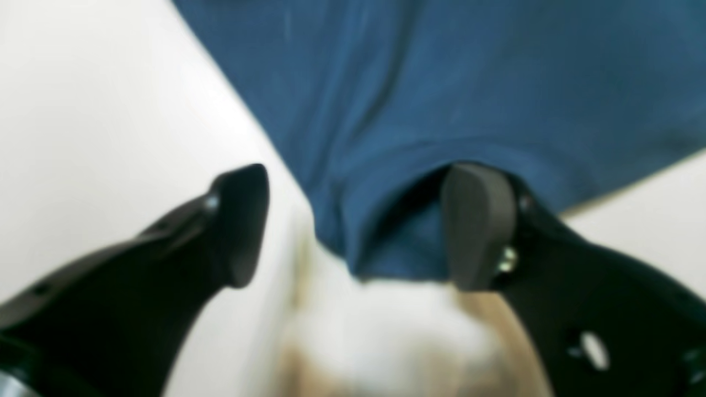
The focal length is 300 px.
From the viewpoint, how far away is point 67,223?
167 mm
